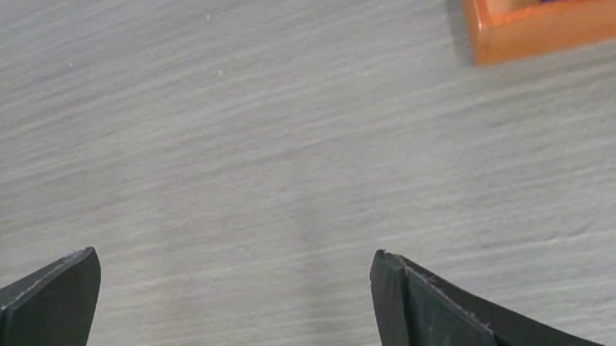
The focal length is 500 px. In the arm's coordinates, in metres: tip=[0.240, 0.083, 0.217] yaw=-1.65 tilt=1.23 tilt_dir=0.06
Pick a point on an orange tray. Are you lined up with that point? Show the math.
Orange tray: at (513, 25)
Spot straight below the gripper: (356, 327)
Gap right in the image ≈ 0.117 m
Gap up in the image ≈ 0.174 m
Image right, in the arm's axes = (cos(yaw), sin(yaw)) = (cos(-1.65), sin(-1.65)) = (-0.079, -0.997)
Image up, in the arm's axes = (-sin(yaw), cos(yaw)) = (0.997, -0.079)
Move = gap right × image right + gap up × image up = 0.117 × (-0.079, -0.997) + 0.174 × (0.997, -0.079) = (0.164, -0.130) m
Target = tip + move = (0.240, 0.083) + (0.164, -0.130) = (0.404, -0.047) m
Length of the move = √(0.164² + (-0.130)²) = 0.209 m
Lined up (within 0.02 m)? 0.209 ≥ 0.02, so no
